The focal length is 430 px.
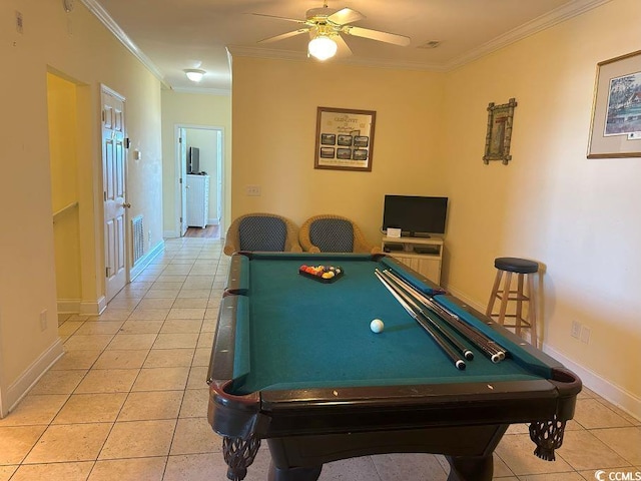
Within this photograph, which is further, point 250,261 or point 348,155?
point 348,155

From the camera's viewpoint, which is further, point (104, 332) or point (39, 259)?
point (104, 332)

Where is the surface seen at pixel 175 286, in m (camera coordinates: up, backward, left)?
(-0.52, -4.85, 1.64)

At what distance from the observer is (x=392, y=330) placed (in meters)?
1.80

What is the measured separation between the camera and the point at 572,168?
302 cm

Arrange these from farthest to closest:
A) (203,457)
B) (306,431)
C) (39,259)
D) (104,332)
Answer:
(104,332) > (39,259) > (203,457) > (306,431)

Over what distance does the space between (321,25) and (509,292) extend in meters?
2.36

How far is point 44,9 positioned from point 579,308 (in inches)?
158

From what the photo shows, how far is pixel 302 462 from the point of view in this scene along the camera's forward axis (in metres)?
1.40

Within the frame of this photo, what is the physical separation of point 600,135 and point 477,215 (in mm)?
1559

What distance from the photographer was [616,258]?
8.68 feet

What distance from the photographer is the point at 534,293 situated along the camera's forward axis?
330 centimetres

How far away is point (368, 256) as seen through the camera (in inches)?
127

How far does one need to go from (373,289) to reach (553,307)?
5.34ft

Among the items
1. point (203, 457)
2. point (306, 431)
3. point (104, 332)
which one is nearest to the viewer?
point (306, 431)

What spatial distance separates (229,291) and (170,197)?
6298mm

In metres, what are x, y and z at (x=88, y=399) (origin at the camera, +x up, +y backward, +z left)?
(-0.91, -2.47, 1.34)

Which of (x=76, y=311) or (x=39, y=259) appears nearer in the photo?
(x=39, y=259)

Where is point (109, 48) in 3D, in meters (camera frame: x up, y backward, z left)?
(1.81, -4.04, 1.99)

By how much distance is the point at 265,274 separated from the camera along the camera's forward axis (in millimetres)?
2641

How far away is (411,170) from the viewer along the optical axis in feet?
16.6

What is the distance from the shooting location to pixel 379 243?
513 cm

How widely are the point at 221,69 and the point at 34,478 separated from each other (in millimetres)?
5120
